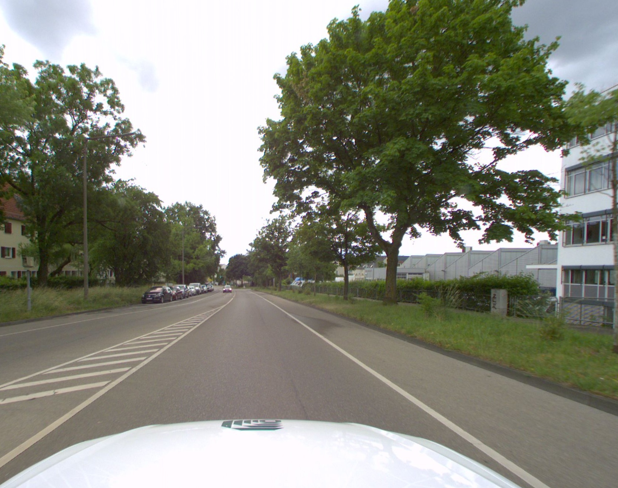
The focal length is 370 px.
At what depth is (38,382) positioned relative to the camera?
16.6 ft

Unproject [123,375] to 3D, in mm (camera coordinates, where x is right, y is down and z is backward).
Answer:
(-3178, 2218, -5641)

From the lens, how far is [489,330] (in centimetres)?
932

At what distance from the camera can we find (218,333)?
35.7 feet

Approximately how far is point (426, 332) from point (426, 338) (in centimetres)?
51

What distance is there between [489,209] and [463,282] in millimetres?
4754

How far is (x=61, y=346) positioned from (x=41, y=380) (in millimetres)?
3980

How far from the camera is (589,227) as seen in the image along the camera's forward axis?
32267 mm

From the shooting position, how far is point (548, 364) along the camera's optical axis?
6337 mm

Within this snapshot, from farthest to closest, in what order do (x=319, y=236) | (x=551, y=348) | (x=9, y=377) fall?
(x=319, y=236)
(x=551, y=348)
(x=9, y=377)

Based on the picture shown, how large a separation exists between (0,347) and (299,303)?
68.1ft

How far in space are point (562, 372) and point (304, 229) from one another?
20.1 metres

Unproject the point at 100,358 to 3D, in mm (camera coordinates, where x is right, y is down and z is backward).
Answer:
(-4461, 2402, -6988)

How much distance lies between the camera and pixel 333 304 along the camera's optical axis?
21.7 metres

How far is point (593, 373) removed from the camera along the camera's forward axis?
19.1 ft

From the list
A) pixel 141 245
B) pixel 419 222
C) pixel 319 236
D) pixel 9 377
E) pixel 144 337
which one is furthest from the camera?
pixel 141 245

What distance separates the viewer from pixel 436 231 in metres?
16.1

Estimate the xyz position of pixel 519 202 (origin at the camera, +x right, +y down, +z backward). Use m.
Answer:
(7.94, -1.47, -16.05)

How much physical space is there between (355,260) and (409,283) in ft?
13.1

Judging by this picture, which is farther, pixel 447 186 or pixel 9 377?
pixel 447 186

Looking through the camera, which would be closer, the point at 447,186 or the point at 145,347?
the point at 145,347

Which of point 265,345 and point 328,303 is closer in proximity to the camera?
point 265,345

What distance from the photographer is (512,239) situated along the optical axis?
13.8m
